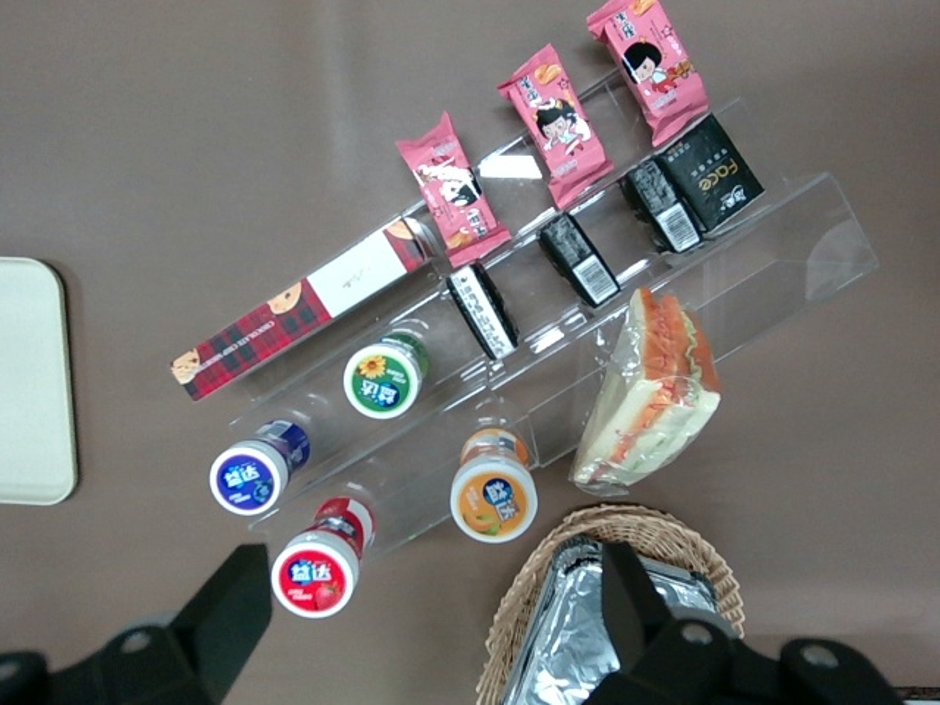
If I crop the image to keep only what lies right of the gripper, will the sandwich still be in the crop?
yes
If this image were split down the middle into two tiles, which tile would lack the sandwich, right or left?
left
